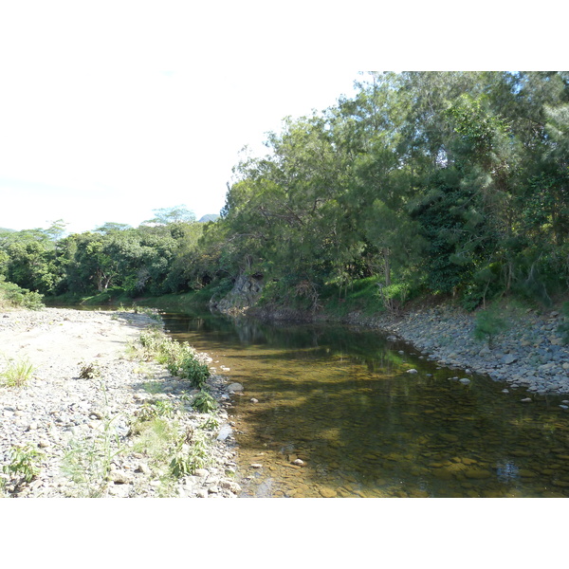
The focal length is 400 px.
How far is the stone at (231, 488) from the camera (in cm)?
434.4
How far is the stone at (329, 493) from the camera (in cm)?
432.0
